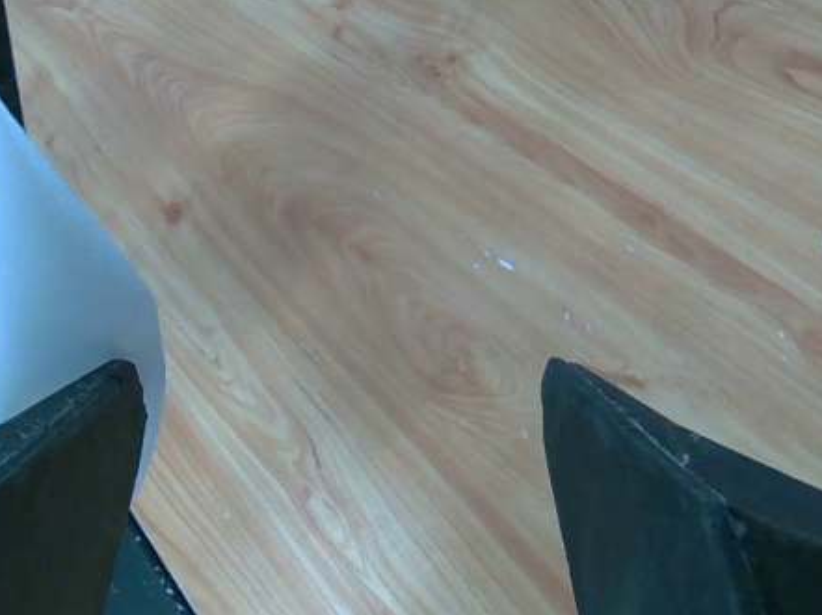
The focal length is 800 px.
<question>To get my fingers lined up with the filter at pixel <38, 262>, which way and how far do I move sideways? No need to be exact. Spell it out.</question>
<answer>Left four centimetres.</answer>
